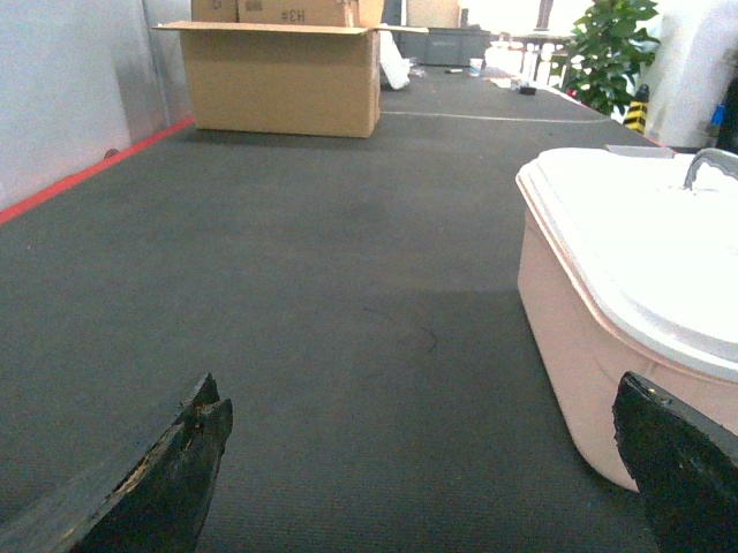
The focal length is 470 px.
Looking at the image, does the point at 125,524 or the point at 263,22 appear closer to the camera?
the point at 125,524

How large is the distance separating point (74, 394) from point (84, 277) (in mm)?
219

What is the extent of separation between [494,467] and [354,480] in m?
0.10

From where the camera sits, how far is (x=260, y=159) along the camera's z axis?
99.5cm

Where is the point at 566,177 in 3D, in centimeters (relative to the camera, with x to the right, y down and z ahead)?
(16.5, -9.6, 40.7)

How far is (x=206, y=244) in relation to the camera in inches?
25.48

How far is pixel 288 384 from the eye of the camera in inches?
16.23

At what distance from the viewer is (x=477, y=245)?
666 millimetres

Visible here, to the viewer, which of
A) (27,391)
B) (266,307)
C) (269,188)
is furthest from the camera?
(269,188)

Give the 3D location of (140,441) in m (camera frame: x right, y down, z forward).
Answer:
(-0.039, 0.026, 0.076)

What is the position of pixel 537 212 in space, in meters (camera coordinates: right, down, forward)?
(0.131, -0.062, 0.383)

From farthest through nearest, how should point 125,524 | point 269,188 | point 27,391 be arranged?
1. point 269,188
2. point 27,391
3. point 125,524

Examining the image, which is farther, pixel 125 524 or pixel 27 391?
pixel 27 391

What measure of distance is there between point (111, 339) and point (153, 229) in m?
0.27

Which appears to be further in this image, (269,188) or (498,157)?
(498,157)

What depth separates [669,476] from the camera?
8.5cm

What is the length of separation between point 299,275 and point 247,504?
30.8 centimetres

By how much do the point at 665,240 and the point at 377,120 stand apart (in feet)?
3.75

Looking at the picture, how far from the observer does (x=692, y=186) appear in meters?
0.39

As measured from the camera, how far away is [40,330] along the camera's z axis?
0.47 metres

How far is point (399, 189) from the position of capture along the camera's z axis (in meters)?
0.87

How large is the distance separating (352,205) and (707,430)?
73.9 centimetres

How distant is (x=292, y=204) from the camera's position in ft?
2.58
